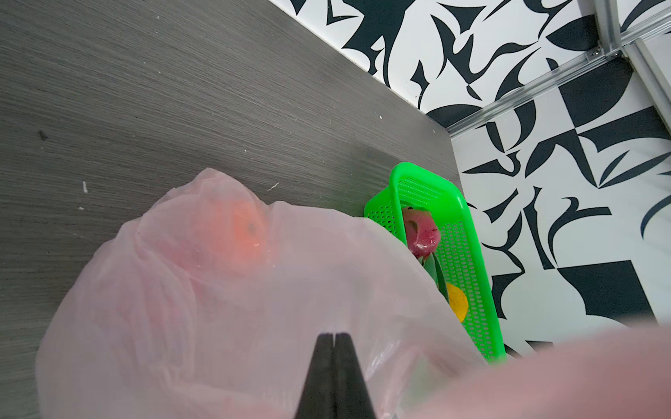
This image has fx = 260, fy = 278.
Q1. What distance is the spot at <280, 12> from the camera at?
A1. Estimated at 46.5 centimeters.

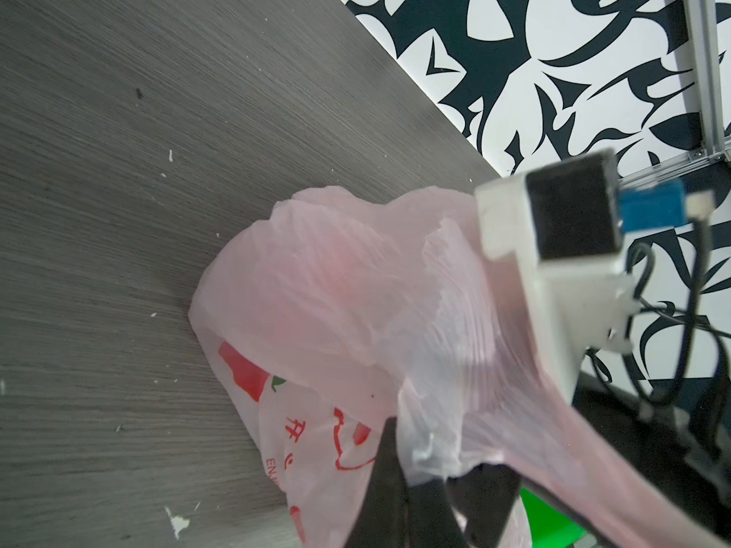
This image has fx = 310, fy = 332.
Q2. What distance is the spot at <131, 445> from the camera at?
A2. Estimated at 21.2 centimeters.

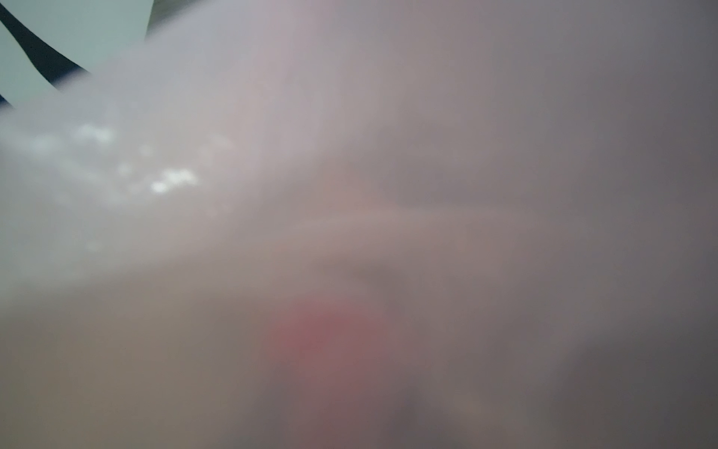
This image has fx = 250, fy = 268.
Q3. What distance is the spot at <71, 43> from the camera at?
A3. Estimated at 30.2 centimeters.

